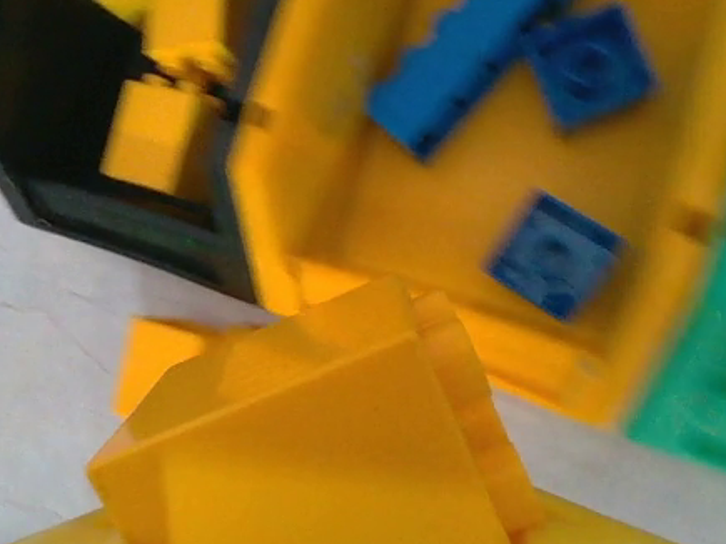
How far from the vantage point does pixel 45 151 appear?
259 mm

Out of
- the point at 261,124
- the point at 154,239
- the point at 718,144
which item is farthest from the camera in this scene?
the point at 154,239

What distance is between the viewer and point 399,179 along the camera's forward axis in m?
0.250

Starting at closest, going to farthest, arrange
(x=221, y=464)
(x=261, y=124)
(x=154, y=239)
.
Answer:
(x=221, y=464)
(x=261, y=124)
(x=154, y=239)

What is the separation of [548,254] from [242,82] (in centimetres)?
10.8

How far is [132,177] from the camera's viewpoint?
24.8 cm

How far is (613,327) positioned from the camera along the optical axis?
0.658 feet

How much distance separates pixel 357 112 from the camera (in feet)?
0.756

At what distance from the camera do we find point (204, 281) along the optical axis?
23.6 cm

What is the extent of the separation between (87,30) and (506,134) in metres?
0.173

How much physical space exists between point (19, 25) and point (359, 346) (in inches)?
8.90

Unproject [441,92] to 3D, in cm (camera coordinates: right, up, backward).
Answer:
(2.5, 5.8, -21.5)

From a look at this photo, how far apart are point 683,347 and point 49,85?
0.783 feet

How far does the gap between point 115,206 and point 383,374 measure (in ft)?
0.650

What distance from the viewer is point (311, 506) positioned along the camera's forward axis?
71 millimetres

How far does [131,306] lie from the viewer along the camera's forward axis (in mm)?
283

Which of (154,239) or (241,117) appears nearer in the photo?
(241,117)

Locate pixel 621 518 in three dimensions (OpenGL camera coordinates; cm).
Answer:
(8.6, -8.2, -22.2)

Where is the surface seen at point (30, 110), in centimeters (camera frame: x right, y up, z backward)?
(-12.9, 6.3, -24.7)

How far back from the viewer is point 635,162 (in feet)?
0.744

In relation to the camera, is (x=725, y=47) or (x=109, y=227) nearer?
(x=725, y=47)

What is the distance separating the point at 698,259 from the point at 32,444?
11.04 inches
